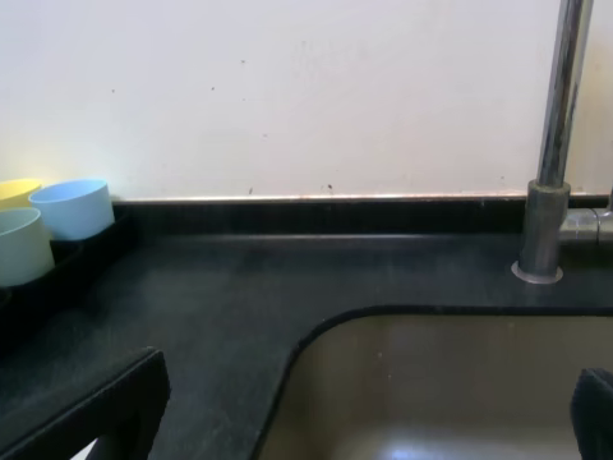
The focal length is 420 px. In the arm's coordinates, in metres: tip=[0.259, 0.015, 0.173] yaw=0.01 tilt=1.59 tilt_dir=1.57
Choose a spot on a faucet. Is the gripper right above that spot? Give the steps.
Faucet: at (557, 224)
Where the gripper would land: below the picture
Offset right in the picture ≈ 0.166 m
Offset up in the picture ≈ 0.291 m
Picture right, in the arm's axes = (cos(yaw), sin(yaw)) = (cos(0.01), sin(0.01)) = (1.000, 0.010)
Picture up, in the arm's axes = (-sin(yaw), cos(yaw)) = (-0.010, 1.000)
Move = offset right × picture right + offset up × picture up = 0.166 × (1.000, 0.010) + 0.291 × (-0.010, 1.000) = (0.163, 0.293) m
New position = tip + move = (0.259, 0.015) + (0.163, 0.293) = (0.422, 0.308) m
Distance to move = √(0.163² + 0.293²) = 0.335 m
Lined up (within 0.02 m)? 0.335 ≥ 0.02, so no
